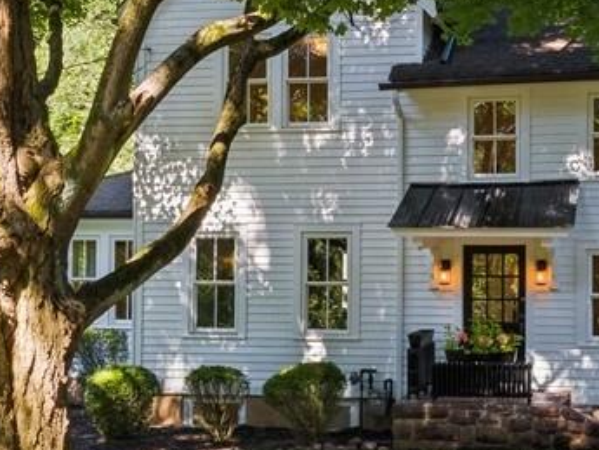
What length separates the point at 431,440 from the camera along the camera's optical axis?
12.0m

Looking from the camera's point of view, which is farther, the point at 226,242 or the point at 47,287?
the point at 226,242

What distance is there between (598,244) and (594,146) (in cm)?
150

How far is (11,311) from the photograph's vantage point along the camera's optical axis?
19.5ft

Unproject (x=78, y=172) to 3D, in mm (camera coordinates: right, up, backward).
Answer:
(-1550, 386, -6599)

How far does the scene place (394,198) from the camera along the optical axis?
13.7 meters

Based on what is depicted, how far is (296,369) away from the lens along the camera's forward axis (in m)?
13.2

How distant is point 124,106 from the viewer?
653 centimetres

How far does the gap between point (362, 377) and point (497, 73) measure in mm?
5133

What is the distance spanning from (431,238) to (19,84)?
8.32m

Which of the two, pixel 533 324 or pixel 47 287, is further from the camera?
pixel 533 324

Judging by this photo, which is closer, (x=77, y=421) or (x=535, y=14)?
(x=535, y=14)

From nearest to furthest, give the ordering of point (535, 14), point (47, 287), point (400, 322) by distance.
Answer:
1. point (47, 287)
2. point (535, 14)
3. point (400, 322)

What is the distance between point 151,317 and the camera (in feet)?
49.4

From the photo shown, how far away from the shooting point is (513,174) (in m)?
13.2

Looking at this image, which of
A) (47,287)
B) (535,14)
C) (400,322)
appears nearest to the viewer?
(47,287)

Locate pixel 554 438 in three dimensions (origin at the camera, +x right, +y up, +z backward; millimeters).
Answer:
(3393, -2848, -11333)

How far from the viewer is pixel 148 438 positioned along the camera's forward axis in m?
13.6

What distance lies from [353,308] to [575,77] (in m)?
5.00

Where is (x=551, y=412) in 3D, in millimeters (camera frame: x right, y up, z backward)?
(3418, -2556, -11567)

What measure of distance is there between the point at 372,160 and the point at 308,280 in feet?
7.20

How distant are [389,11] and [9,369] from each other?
4.09 m

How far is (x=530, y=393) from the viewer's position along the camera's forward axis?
41.6 feet
